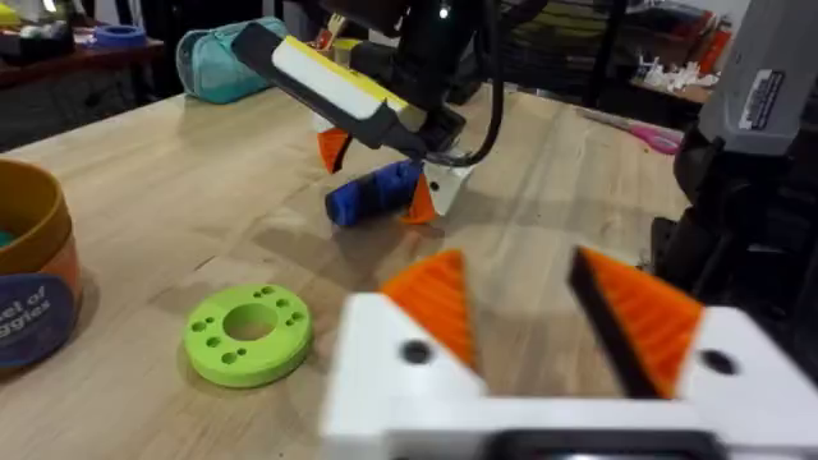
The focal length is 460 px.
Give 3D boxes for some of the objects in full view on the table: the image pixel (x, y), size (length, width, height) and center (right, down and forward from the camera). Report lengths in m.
1. green round disc: [244, 335]; [0.086, 0.084, 0.021]; [-0.117, 0.080, 0.346] m

